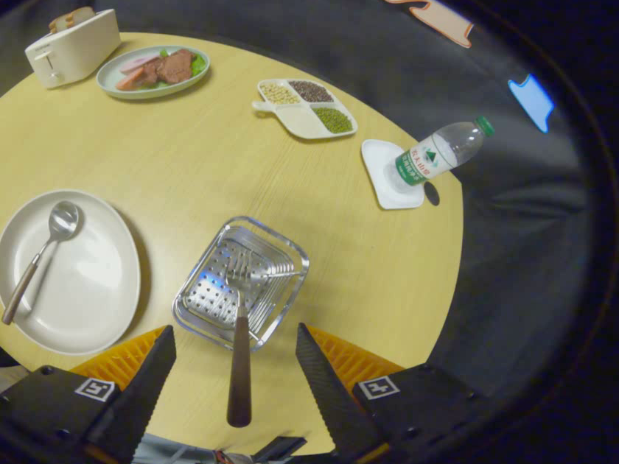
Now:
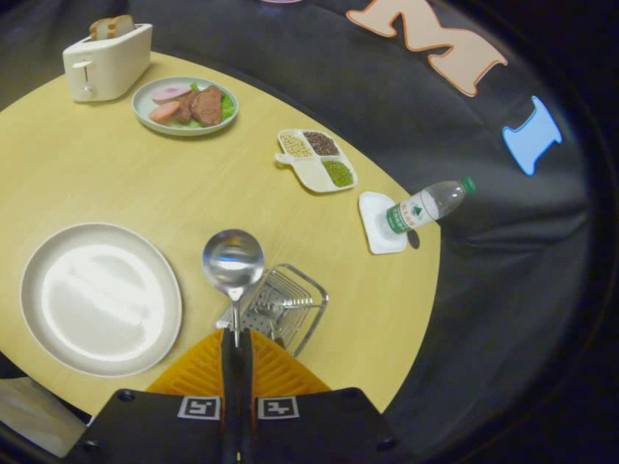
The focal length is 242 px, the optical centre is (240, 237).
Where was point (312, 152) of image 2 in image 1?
[300, 99]
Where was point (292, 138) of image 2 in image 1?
[274, 87]
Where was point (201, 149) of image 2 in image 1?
[169, 108]
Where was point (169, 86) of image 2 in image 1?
[138, 57]
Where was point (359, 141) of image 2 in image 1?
[355, 91]
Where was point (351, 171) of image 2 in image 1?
[349, 117]
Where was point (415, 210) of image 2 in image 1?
[429, 155]
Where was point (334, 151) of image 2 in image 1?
[327, 98]
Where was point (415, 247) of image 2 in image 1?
[435, 203]
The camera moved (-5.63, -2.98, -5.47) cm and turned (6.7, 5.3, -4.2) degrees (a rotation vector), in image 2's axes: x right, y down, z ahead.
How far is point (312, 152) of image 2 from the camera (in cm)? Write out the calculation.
Same point in image 1: (300, 99)
Lens distortion: too large to triangulate
Depth ≈ 43.1 cm
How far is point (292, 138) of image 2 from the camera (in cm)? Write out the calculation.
Same point in image 1: (274, 87)
Lens distortion: too large to triangulate
Depth ≈ 43.1 cm
